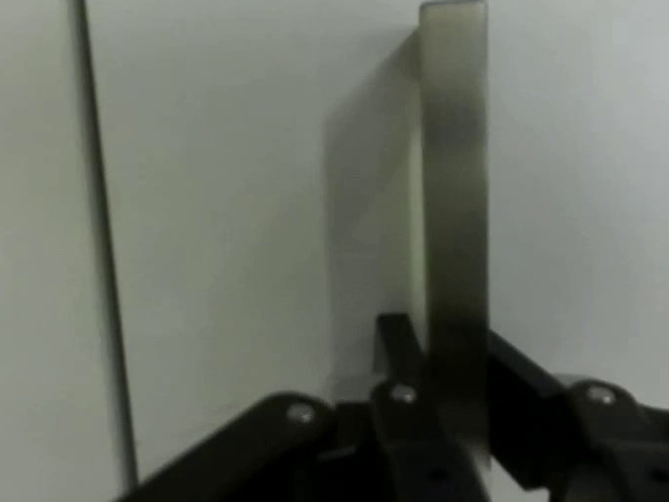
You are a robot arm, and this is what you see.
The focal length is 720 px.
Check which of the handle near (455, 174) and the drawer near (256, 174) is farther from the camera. In this photo, of the handle near (455, 174) and the drawer near (256, 174), the more distant one is the drawer.
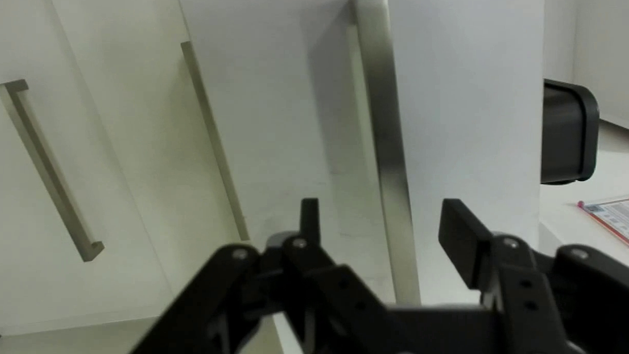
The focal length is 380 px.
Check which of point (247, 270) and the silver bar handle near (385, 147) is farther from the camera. In this photo, of point (247, 270) and the silver bar handle near (385, 147), the more distant one is the silver bar handle near (385, 147).
